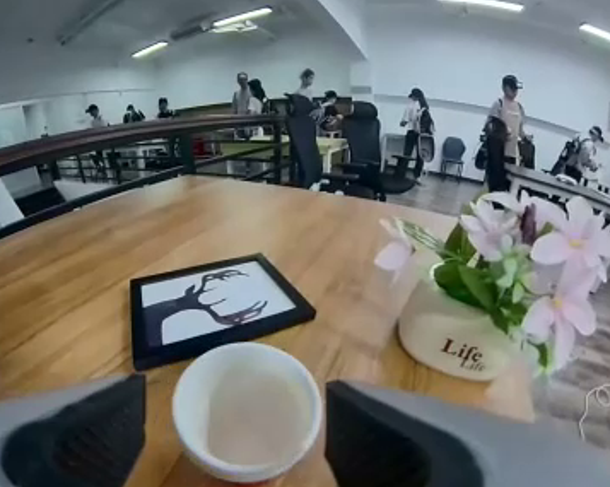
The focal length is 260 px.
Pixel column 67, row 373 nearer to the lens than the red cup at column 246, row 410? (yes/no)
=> No
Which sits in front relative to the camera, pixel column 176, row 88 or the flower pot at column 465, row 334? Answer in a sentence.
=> Looking at pixel column 176, row 88 and the flower pot at column 465, row 334, the camera sits closer to the flower pot at column 465, row 334.
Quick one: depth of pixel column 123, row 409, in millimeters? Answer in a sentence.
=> Pixel column 123, row 409 sits 56 mm from the camera.
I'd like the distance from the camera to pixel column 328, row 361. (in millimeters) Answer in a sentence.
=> Pixel column 328, row 361 appears at a camera distance of 249 mm.
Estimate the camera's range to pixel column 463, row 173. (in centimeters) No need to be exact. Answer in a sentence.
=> In camera coordinates, pixel column 463, row 173 has a depth of 492 cm.
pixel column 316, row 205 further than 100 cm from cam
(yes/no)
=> No
